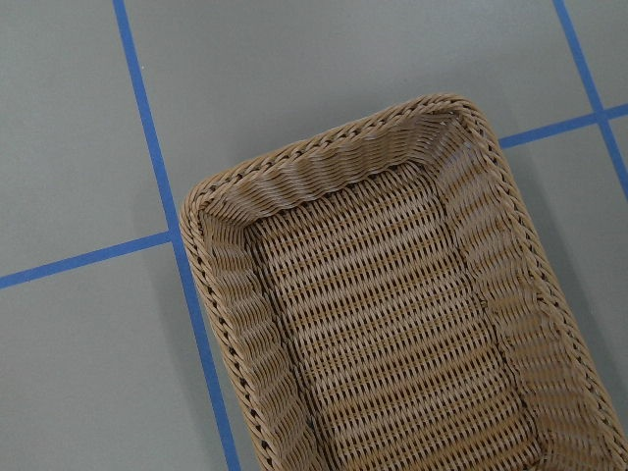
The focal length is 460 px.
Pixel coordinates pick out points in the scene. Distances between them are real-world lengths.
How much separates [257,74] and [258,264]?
17.8 cm

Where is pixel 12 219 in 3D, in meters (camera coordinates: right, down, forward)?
(-0.270, -0.016, 0.406)

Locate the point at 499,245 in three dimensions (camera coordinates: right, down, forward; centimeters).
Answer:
(14.3, 0.7, 35.2)

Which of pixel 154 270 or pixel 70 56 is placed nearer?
pixel 154 270

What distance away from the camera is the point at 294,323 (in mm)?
381

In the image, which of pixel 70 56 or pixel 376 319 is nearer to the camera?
pixel 376 319

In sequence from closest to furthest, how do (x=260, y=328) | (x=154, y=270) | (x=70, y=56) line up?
(x=260, y=328), (x=154, y=270), (x=70, y=56)

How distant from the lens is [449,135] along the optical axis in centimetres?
36.4

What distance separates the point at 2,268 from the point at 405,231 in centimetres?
35.5

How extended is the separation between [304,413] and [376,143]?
0.225 m

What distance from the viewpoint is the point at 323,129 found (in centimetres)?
41.6

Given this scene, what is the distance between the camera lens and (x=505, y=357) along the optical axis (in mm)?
373

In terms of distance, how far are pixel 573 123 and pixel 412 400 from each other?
289mm

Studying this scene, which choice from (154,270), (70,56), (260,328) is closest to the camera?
(260,328)

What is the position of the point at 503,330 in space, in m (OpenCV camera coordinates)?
(0.154, 0.075, 0.369)

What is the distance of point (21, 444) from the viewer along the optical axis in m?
0.380

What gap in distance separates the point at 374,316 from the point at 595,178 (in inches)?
9.38

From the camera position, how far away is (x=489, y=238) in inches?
14.15

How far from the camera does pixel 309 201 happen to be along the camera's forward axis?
396 millimetres

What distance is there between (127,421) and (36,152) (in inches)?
9.95

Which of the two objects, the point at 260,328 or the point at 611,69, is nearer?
the point at 260,328

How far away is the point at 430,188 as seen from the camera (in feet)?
1.298

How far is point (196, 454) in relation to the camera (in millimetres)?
379
